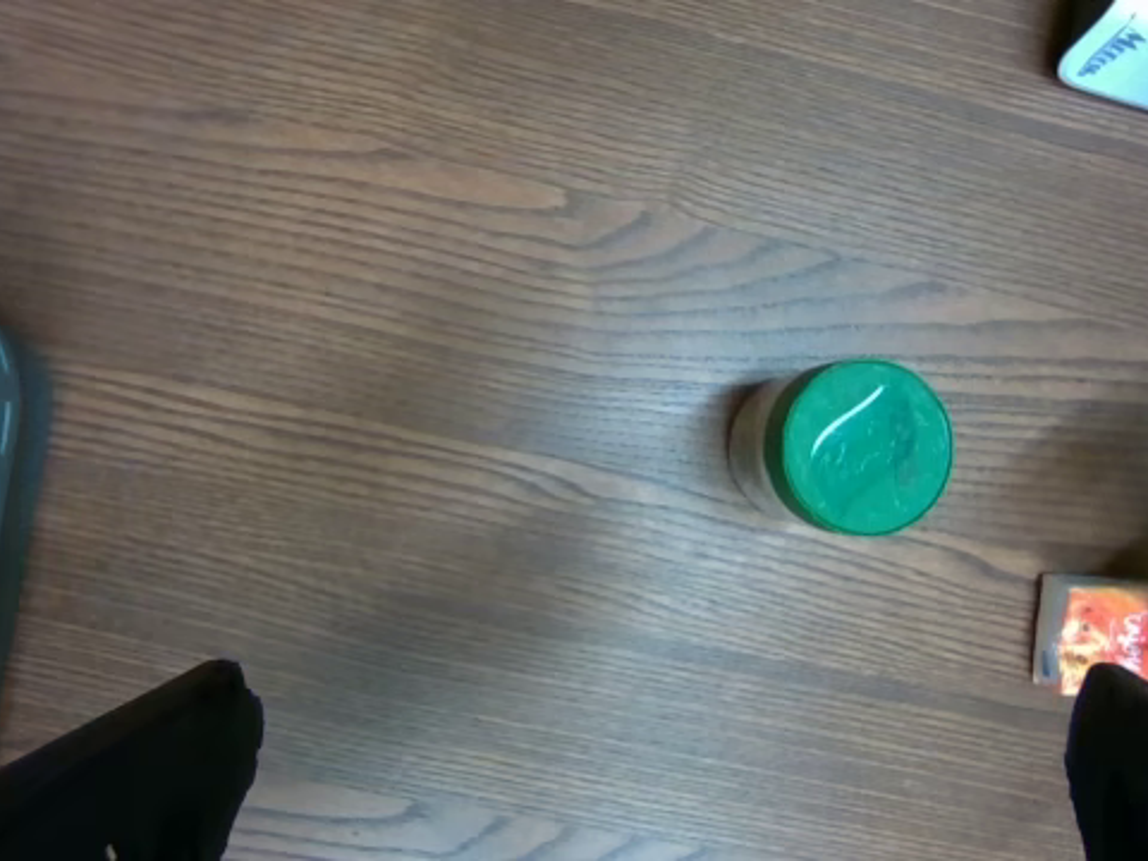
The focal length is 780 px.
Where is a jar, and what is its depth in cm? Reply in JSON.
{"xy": [840, 443], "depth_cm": 27.9}
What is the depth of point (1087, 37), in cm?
34.8
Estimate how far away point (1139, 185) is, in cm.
38.7
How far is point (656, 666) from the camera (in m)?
0.357
